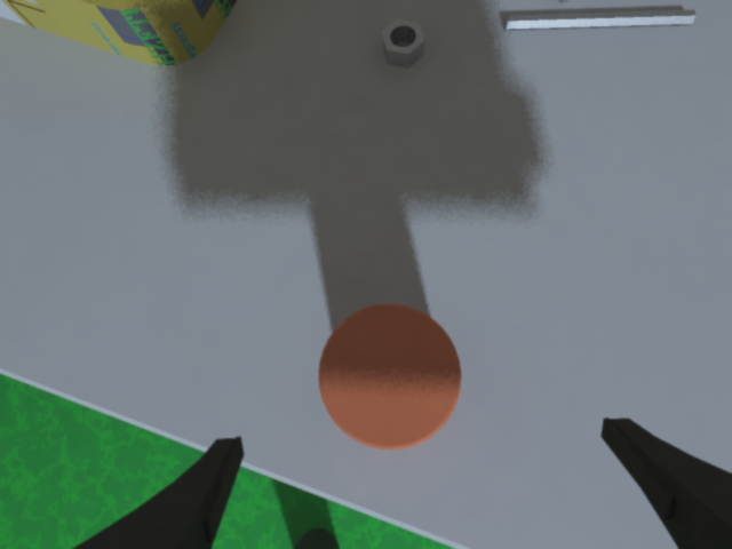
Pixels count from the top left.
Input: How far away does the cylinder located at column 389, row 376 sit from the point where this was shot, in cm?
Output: 11.0 centimetres
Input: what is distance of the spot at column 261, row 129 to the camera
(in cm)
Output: 18.8 centimetres
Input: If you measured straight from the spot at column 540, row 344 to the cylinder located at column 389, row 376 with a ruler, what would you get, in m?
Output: 0.071 metres
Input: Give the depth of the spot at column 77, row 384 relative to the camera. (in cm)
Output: 16.4 centimetres
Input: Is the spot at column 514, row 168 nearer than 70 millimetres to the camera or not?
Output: no
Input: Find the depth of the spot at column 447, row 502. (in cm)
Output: 14.4 centimetres
